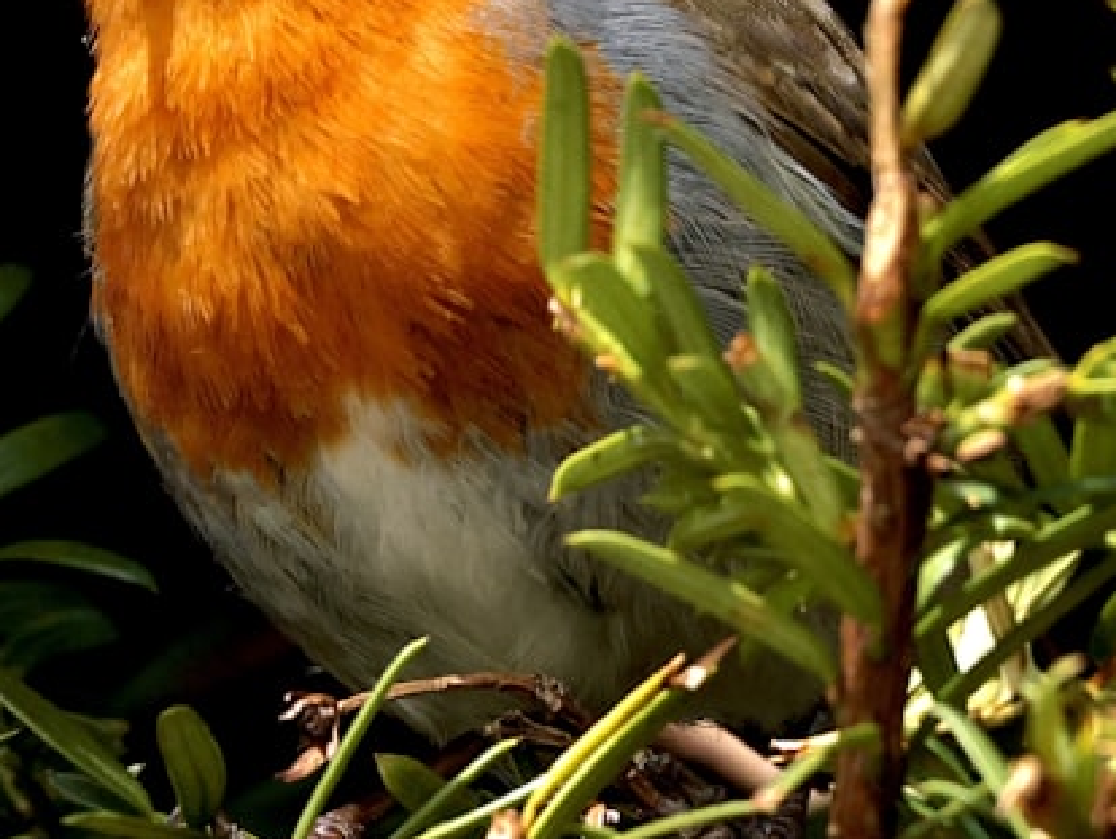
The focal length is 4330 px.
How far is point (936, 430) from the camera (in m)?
0.33
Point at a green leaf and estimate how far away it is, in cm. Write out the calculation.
Location: (713, 597)
Endpoints: (572, 532), (834, 662)
Size in pixels = √((834 - 572)² + (662 - 532)²) = 292 px
Real size ≈ 2.2 cm
Distance = focal length × real size / size in pixels = 4330 × 2.2 / 292 = 32.6 cm
